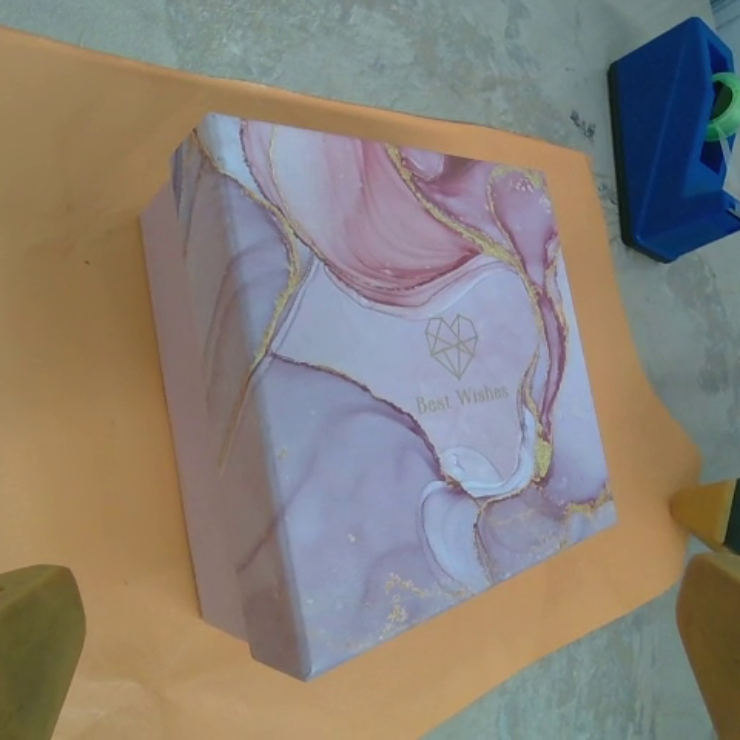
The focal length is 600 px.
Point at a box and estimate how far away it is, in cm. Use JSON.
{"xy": [386, 435], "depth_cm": 17.7}
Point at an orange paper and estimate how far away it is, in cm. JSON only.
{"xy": [26, 447], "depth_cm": 17.9}
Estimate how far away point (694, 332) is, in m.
0.48
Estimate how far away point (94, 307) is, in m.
0.20
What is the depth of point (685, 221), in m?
0.40
